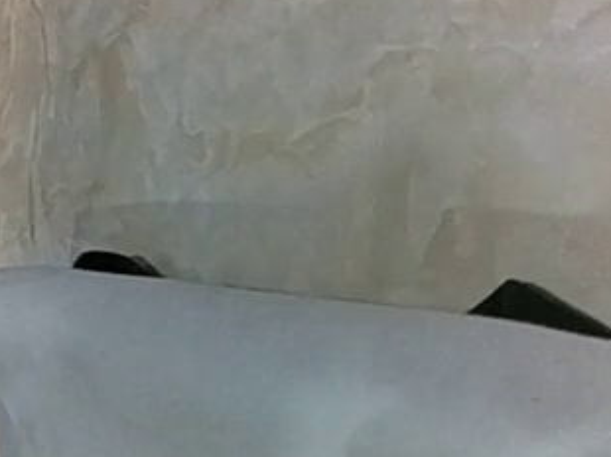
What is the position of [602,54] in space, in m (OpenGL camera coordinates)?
(0.060, 0.036, -0.125)

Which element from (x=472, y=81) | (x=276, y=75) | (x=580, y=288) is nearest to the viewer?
(x=580, y=288)

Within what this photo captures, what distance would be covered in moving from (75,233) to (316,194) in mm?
136

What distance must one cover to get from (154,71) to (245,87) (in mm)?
53

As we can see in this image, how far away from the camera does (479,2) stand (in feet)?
0.47

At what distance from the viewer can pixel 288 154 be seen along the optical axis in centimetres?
18.5

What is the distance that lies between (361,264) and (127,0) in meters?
0.16

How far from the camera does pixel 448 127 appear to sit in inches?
5.90

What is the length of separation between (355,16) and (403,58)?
2.1cm

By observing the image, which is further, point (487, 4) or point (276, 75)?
point (276, 75)

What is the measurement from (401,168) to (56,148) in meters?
0.19

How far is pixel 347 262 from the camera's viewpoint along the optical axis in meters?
0.17

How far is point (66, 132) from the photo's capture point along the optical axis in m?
0.28

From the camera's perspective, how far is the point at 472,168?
0.14 meters

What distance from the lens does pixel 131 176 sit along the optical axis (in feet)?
0.79

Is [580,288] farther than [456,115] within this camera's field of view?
No

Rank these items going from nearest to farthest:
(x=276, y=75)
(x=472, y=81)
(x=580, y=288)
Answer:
(x=580, y=288), (x=472, y=81), (x=276, y=75)

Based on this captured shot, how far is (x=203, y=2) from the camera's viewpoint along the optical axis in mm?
217

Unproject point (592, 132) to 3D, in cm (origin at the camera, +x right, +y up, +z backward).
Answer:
(5.7, 2.0, -12.6)

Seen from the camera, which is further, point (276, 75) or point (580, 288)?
point (276, 75)

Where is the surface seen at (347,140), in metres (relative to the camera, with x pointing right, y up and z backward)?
(0.011, 0.022, -0.170)

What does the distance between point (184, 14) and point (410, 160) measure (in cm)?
11.2

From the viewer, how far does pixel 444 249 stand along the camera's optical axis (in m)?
0.15
